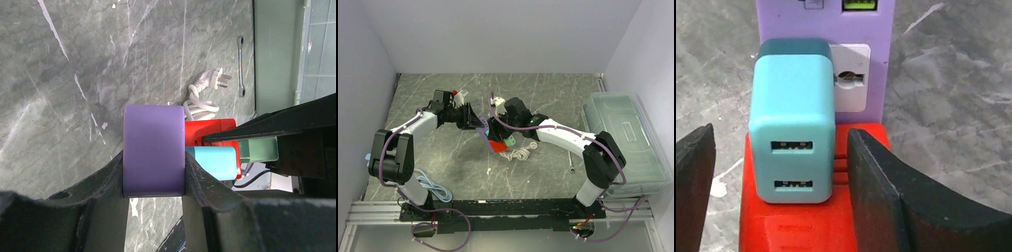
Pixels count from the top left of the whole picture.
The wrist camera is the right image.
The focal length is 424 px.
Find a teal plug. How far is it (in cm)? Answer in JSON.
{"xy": [790, 120], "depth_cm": 12.8}
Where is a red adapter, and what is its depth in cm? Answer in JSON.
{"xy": [807, 242], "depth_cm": 13.2}
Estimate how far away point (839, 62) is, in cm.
15.9
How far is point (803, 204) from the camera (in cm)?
14.1
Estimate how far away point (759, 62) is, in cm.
14.5
